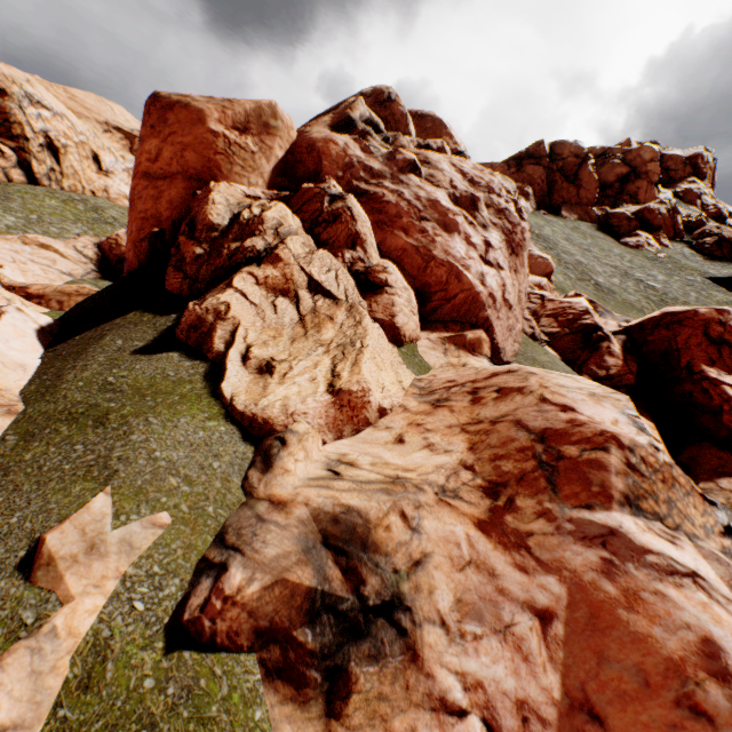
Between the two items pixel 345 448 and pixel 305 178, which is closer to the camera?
pixel 345 448

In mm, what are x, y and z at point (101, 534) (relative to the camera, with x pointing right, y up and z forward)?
(-2347, -1495, 3244)

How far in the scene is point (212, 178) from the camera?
30.3 ft

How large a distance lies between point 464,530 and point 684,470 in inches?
435

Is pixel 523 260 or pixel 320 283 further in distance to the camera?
pixel 523 260

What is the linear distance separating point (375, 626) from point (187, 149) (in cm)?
1062

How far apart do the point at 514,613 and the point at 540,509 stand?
1.20 meters

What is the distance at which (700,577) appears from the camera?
3.39m

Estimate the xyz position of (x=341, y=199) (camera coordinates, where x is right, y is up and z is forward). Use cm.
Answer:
(-64, 434, 955)

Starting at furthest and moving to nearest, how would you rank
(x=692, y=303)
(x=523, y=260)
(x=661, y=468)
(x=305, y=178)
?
1. (x=692, y=303)
2. (x=523, y=260)
3. (x=305, y=178)
4. (x=661, y=468)

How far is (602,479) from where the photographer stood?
13.9 ft

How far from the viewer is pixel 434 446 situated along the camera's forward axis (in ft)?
17.5

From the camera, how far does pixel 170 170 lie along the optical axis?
9180 mm

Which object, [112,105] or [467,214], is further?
[112,105]

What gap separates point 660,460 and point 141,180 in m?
12.3

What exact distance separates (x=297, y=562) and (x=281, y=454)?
1439mm

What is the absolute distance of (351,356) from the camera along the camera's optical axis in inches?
253

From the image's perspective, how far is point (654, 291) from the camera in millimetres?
37719

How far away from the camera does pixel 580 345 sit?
13.9m

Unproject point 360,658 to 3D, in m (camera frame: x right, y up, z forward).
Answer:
(-0.05, -2.62, 3.29)

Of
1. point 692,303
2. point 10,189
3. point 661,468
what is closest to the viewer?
point 661,468

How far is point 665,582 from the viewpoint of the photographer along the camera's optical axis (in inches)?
131

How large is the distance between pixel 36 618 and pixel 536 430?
5387mm
